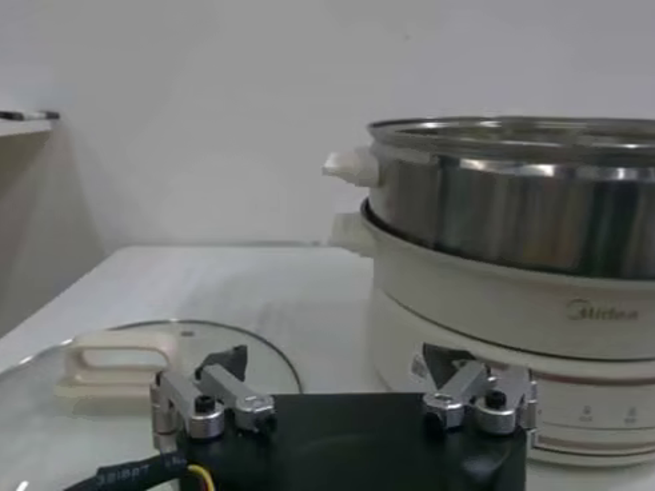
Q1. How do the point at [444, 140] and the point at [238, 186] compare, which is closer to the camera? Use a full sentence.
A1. Between the point at [444, 140] and the point at [238, 186], the lens is nearest to the point at [444, 140].

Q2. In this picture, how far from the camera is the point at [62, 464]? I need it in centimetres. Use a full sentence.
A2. The point at [62, 464] lies at roughly 30.3 centimetres from the camera.

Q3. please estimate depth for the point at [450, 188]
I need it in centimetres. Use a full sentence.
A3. The z-distance from the camera to the point at [450, 188] is 27.4 centimetres.

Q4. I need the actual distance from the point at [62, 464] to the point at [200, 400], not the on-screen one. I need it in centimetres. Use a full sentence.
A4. Measured point to point, the point at [62, 464] and the point at [200, 400] are 23.2 centimetres apart.

